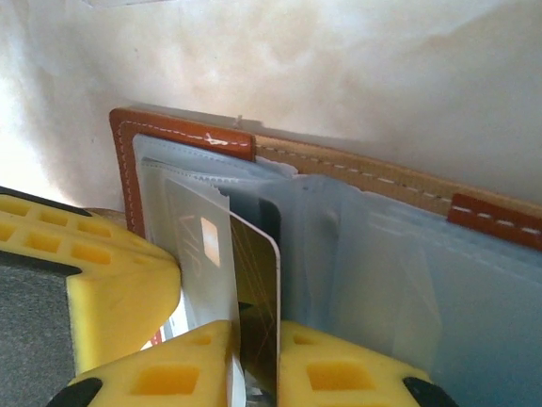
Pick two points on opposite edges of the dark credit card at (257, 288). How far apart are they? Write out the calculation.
Actual size ≈ 3.8 cm
Opposite edges: (253, 226), (266, 391)
Size in pixels = √((266 - 253)² + (391 - 226)²) = 166 px
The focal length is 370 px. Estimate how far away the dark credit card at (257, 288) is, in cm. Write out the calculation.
Depth = focal length · actual size / size in pixels = 370 · 3.8 / 166 = 8.5 cm
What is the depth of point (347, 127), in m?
0.07
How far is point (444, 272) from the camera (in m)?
0.07
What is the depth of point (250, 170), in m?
0.09
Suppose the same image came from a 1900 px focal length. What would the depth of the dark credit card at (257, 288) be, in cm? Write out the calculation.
Depth = focal length · actual size / size in pixels = 1900 · 3.8 / 166 = 43.5 cm
